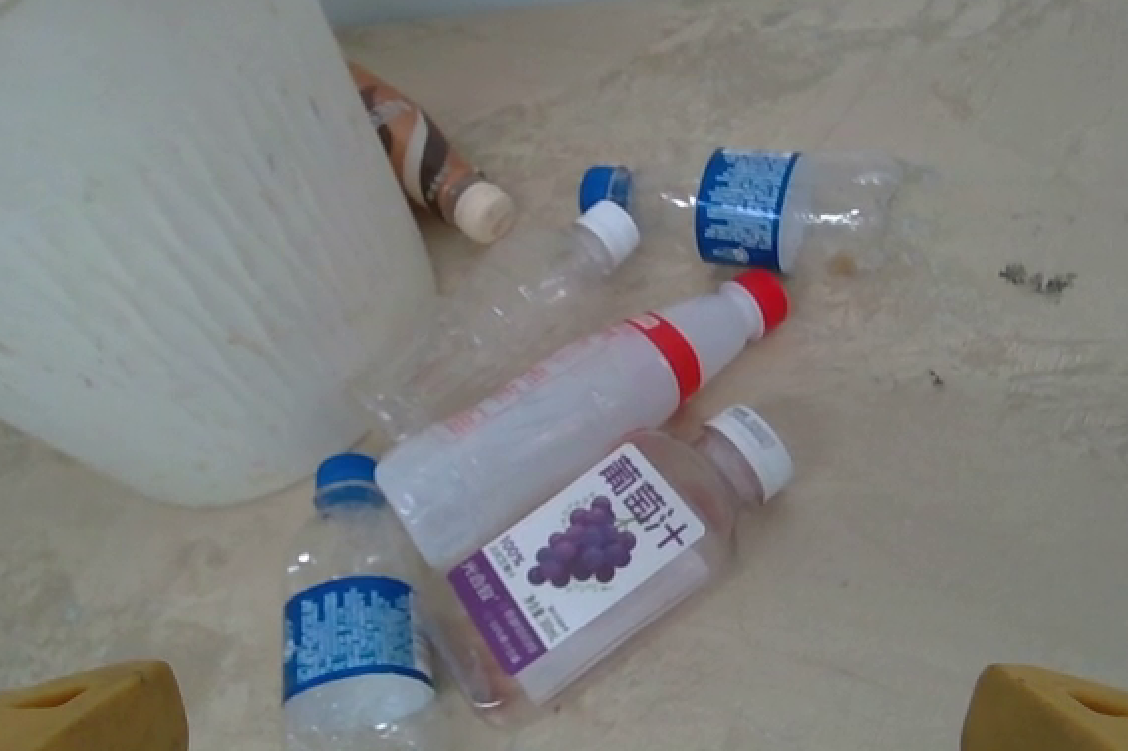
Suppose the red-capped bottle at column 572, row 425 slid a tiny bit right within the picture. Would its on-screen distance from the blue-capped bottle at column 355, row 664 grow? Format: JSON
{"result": "yes"}
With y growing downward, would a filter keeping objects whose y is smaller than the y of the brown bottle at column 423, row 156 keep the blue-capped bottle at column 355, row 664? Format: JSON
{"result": "no"}
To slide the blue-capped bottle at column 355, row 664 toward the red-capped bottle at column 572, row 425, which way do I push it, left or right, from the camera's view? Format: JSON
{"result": "right"}
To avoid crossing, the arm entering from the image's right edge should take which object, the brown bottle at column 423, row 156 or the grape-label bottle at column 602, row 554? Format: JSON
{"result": "the grape-label bottle"}
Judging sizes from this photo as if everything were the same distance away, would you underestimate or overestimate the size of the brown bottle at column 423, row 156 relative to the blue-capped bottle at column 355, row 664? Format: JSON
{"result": "underestimate"}
